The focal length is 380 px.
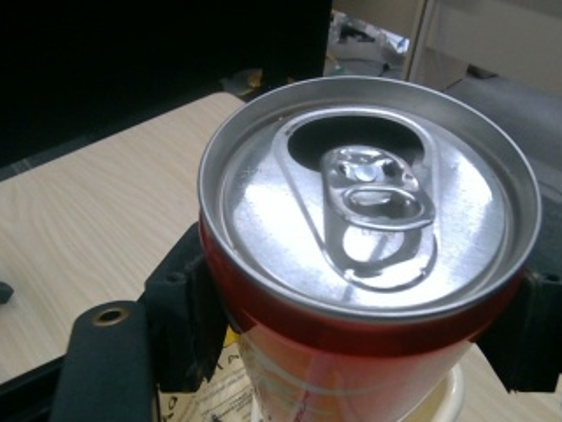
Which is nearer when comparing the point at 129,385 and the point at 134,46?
the point at 129,385

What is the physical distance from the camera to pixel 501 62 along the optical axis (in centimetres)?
131.9

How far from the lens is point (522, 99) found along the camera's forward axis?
1846 millimetres

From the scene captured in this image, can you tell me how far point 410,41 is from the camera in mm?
1519

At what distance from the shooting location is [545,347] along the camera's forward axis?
6.8cm

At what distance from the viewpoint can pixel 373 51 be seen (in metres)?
2.150

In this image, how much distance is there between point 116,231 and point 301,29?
47.91 inches

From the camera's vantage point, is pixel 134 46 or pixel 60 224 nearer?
pixel 60 224

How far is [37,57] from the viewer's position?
87.8cm

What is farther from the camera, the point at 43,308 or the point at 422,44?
the point at 422,44

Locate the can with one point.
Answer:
(369, 255)

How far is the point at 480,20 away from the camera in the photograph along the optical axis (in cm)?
128.8

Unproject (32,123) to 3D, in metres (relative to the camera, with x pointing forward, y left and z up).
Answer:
(0.941, 0.588, 0.207)

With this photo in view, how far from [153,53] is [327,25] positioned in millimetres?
617

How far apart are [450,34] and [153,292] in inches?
64.44

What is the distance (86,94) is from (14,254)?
0.702 metres

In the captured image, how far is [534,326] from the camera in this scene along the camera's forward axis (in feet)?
0.218

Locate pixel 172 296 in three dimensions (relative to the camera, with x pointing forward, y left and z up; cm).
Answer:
(7.0, 1.9, -1.5)
